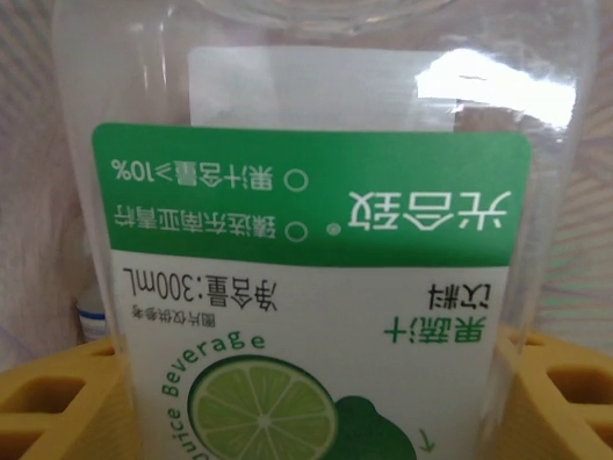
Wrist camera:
Give me the longest visible dimension of the green lime label at <278, 198>.
Answer: 5.0 cm
Can I get the width of the green lime label at <278, 198>?
Answer: 1.6 cm
What's the camera depth reading for the green lime label at <278, 198>?
Answer: 5.3 cm
